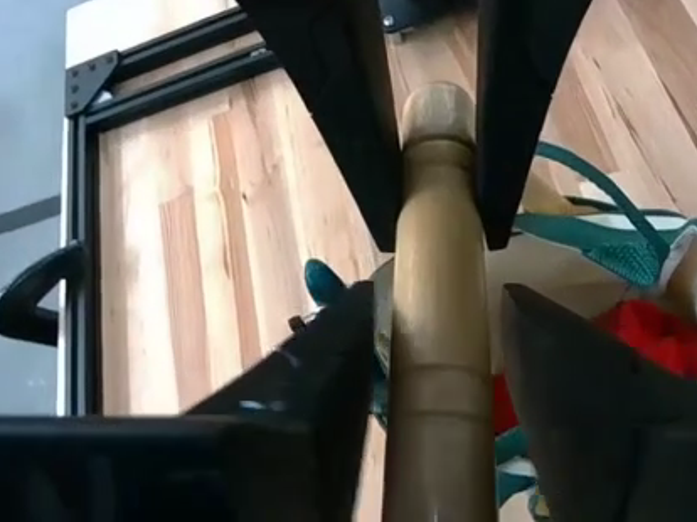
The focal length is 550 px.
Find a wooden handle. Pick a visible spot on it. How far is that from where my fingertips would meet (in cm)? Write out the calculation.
Where the fingertips would meet: at (441, 319), depth: about 11.0 cm
Wooden handle: at (441, 474), depth: about 7.9 cm
Ahead = object depth - fingertip depth = 7.9 - 11.0 = -3.1 cm
Right of the fingertips: about -0.3 cm
Down from the fingertips: about 1.7 cm
Total distance = sqrt(ahead^2 + right^2 + down^2) = sqrt((-3.1)^2 + (-0.3)^2 + 1.7^2) = 3.5 cm
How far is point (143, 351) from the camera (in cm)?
44.6
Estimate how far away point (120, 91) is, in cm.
54.5
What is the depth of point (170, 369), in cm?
43.4
